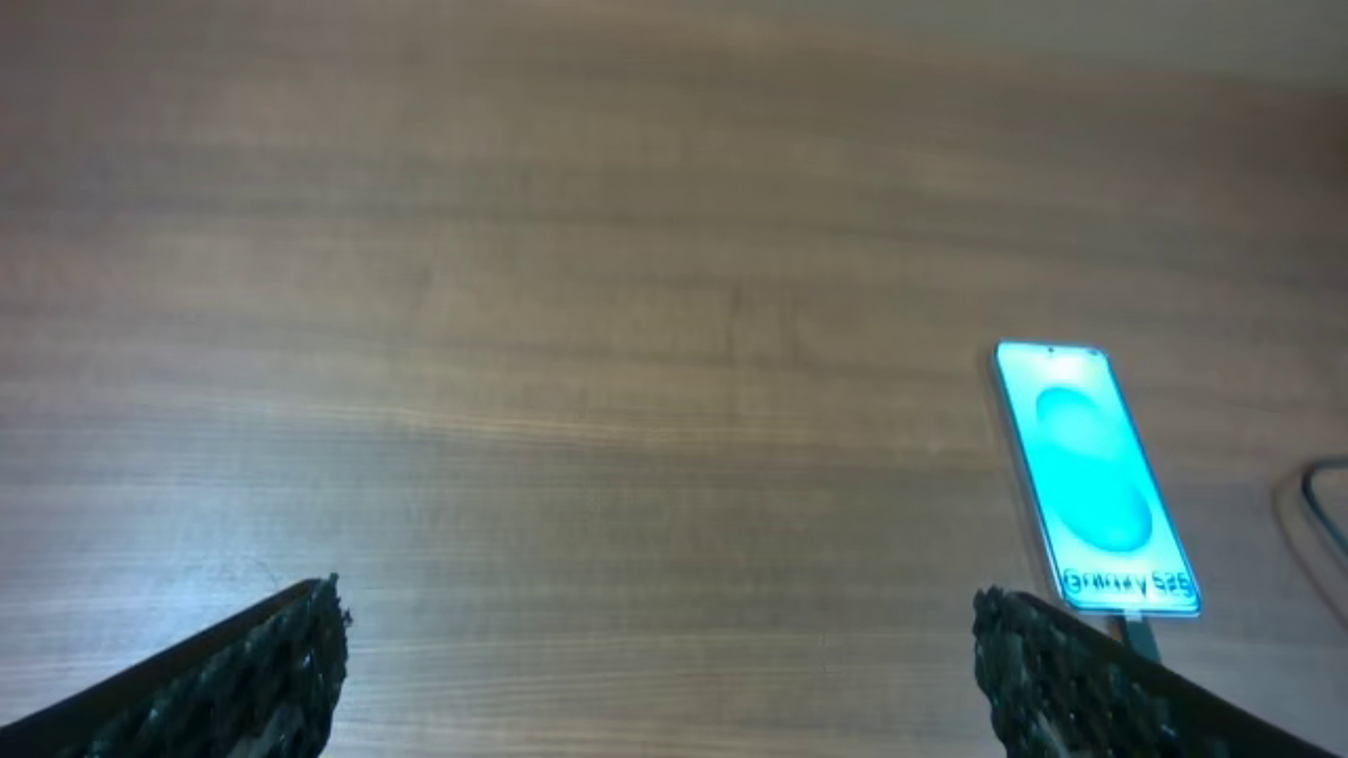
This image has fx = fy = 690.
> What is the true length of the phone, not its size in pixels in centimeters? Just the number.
14.8
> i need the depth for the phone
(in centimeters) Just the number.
32.8
